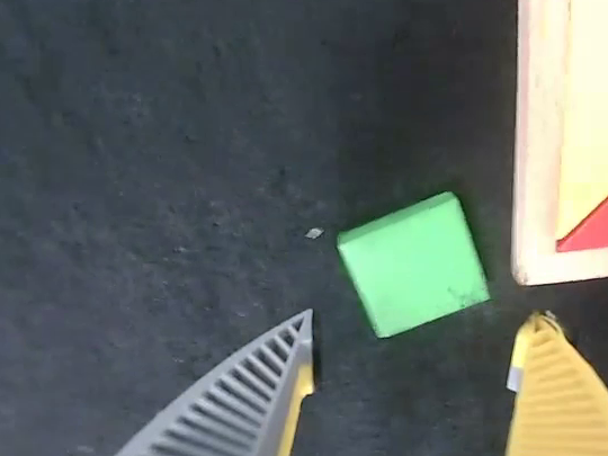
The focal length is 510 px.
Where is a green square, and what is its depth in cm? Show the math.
Location: (413, 265)
Opposite edges: (355, 288), (473, 243)
Size in pixels = √((473 - 355)² + (288 - 243)²) = 126 px
True size ≈ 3.6 cm
Distance = focal length × true size / size in pixels = 510 × 3.6 / 126 = 14.6 cm
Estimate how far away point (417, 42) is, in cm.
13.2
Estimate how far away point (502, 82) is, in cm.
13.6
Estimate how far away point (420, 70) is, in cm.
13.4
